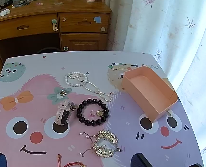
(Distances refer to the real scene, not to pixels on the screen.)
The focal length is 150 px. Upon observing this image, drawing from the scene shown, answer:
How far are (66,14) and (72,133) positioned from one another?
31.18 inches

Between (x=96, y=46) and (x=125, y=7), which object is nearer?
(x=125, y=7)

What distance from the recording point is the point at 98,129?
374 millimetres

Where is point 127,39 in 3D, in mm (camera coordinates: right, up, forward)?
(134, 229, 728)

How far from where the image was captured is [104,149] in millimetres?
335

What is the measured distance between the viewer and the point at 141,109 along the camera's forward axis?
0.445m

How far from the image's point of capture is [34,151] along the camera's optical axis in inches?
11.77

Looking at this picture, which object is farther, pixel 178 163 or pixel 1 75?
pixel 1 75

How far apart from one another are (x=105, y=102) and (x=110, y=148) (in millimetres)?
144

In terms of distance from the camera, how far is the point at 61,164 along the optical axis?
292 mm

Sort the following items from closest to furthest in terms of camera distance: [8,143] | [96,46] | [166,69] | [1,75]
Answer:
[8,143] → [1,75] → [166,69] → [96,46]

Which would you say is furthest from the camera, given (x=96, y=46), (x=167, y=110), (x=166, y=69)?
(x=96, y=46)

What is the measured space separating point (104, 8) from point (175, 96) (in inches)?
30.17

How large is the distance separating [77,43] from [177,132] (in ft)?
2.862

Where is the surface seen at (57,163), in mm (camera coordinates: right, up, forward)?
(-101, -184, 292)

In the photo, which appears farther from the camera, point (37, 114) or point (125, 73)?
point (125, 73)

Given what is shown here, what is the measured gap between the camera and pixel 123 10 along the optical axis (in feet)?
2.524

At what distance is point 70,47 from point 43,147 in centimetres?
86.1

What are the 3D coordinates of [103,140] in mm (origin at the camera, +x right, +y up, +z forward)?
(5, -142, 354)

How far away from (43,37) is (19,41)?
0.760 feet

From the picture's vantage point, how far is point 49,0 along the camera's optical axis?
1028mm

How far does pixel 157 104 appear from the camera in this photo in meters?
0.468

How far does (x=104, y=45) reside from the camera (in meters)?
1.096
